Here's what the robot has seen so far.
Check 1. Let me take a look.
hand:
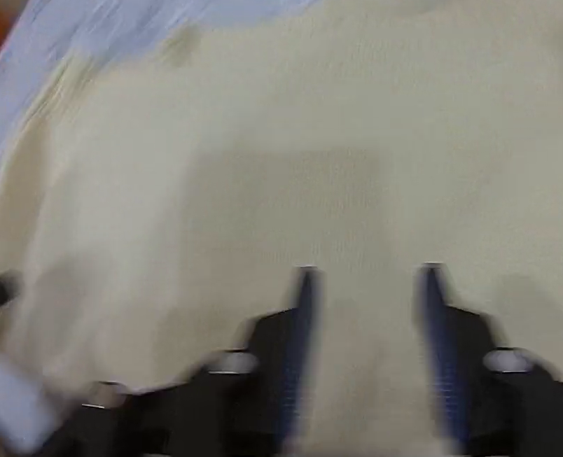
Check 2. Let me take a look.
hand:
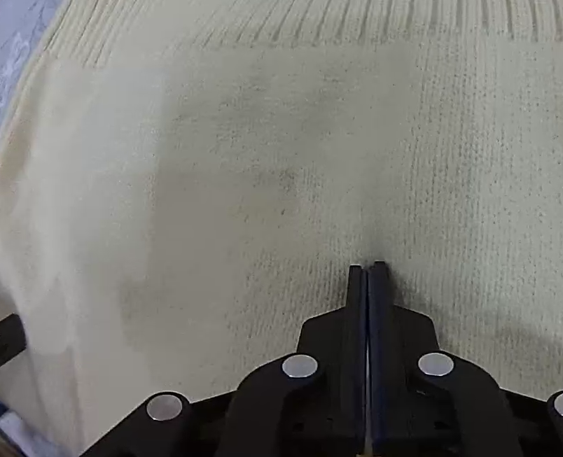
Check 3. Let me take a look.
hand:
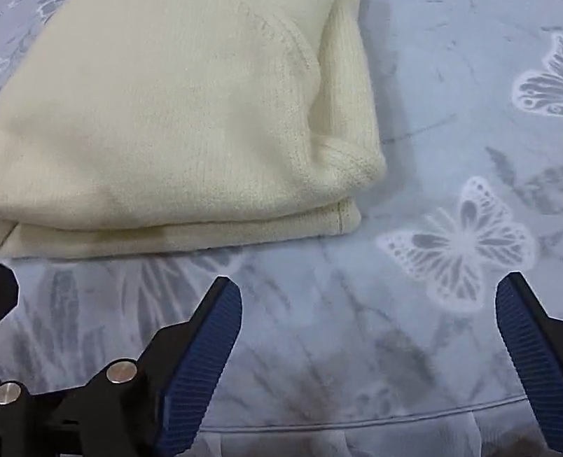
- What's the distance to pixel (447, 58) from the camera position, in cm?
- 25.6 centimeters.
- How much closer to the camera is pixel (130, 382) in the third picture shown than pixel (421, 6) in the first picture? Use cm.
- 17.5 centimeters.
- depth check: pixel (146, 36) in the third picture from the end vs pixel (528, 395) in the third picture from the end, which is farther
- Pixel (146, 36) in the third picture from the end.
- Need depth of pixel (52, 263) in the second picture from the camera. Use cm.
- 20.1 centimeters.
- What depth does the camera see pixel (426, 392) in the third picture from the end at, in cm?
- 18.8 centimeters.
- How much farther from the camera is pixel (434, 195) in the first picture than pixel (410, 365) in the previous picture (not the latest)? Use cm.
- 12.8 centimeters.
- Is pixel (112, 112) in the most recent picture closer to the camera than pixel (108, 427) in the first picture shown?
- No.
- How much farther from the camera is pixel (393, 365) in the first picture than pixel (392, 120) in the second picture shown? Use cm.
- 6.8 centimeters.
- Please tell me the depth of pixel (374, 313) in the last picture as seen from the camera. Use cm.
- 19.0 centimeters.
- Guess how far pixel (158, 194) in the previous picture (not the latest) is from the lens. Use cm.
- 17.0 centimeters.
